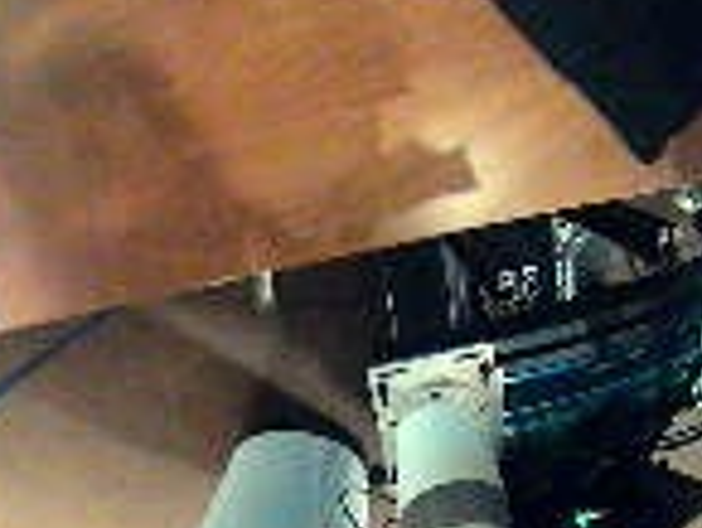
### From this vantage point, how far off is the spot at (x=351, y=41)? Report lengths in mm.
The camera is 251 mm from the spot at (x=351, y=41).

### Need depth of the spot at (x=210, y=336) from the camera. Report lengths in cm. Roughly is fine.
The depth is 113 cm.

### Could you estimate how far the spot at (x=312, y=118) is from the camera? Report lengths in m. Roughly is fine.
It's roughly 0.27 m from the lens.

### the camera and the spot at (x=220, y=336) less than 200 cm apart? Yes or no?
Yes

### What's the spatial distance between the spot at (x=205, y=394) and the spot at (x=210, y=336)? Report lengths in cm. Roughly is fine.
Looks like 26 cm.

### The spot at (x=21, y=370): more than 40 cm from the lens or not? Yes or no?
Yes

